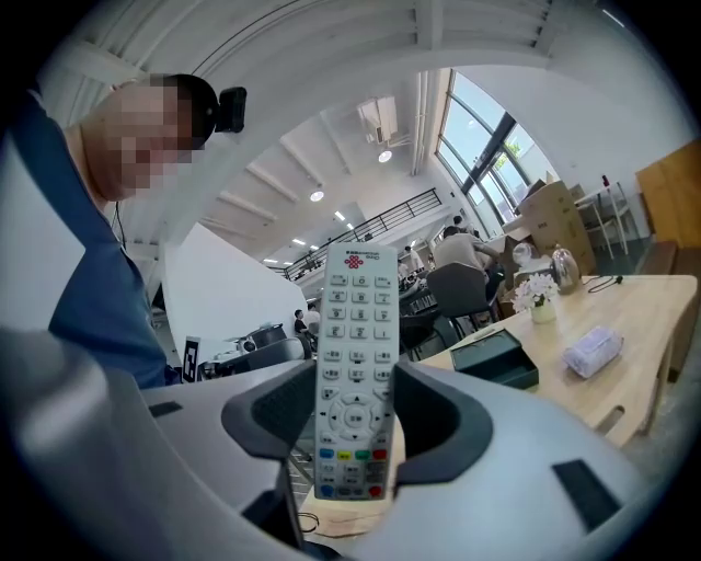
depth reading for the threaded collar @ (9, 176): Threaded collar not found
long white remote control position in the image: (354, 373)
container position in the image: (496, 358)
